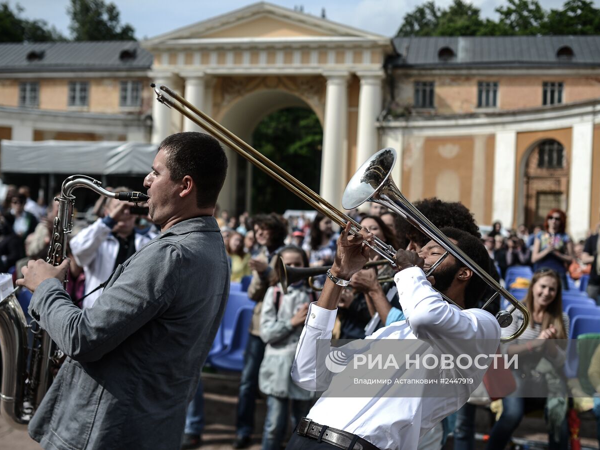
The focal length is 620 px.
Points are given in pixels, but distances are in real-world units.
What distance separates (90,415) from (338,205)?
98.7ft

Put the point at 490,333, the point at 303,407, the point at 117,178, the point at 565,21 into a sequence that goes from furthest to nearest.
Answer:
1. the point at 565,21
2. the point at 117,178
3. the point at 303,407
4. the point at 490,333

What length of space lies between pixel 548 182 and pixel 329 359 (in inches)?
1080

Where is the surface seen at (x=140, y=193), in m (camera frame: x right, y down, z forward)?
(-0.69, -0.13, 2.69)

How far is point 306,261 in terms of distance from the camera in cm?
509

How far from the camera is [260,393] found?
21.7 feet

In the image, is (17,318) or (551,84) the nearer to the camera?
(17,318)

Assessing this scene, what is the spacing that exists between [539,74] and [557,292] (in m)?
30.7

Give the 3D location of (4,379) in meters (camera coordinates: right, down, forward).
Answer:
(-1.48, 0.77, 3.16)

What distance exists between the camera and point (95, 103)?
3821 cm

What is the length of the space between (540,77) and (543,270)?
30517 millimetres

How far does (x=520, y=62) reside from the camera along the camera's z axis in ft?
107

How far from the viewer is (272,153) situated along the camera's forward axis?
47.4m

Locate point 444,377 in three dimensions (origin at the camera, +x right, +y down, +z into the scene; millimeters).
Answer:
(555, 584, 2373)

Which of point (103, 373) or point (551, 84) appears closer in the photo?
point (103, 373)

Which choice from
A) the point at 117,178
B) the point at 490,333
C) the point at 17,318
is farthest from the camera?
the point at 117,178

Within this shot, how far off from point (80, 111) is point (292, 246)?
36.3 meters

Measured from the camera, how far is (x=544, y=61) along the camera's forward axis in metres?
33.3

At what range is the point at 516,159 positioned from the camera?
27.2 meters

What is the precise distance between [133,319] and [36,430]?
70 centimetres

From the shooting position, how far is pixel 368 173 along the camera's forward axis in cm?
276

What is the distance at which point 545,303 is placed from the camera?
4804mm

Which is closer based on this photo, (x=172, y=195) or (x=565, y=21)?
(x=172, y=195)
